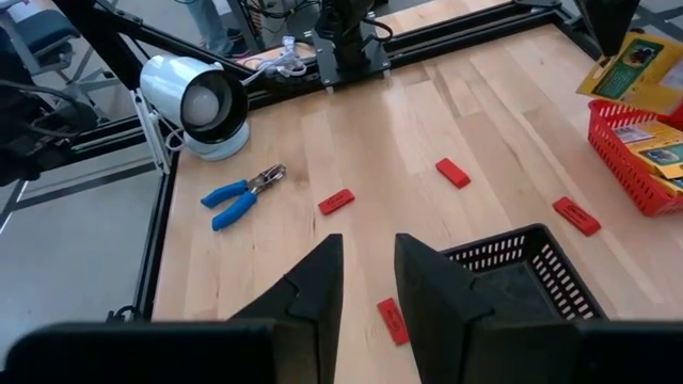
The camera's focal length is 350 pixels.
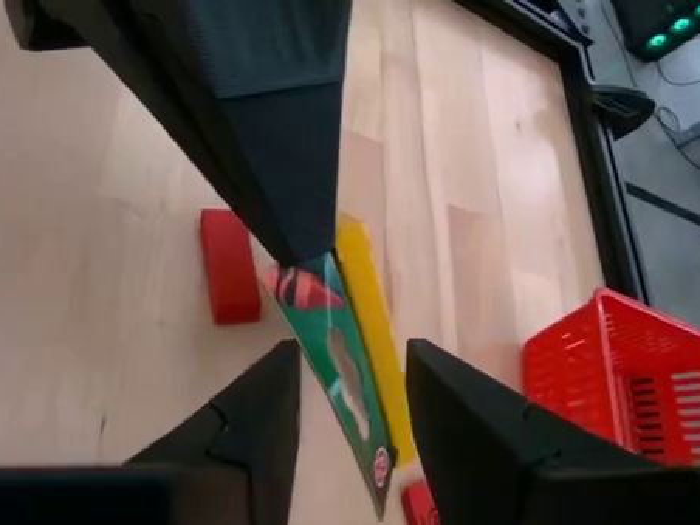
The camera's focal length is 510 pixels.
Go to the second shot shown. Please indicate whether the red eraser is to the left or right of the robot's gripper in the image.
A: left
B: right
A
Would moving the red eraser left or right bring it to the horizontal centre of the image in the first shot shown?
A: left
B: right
A
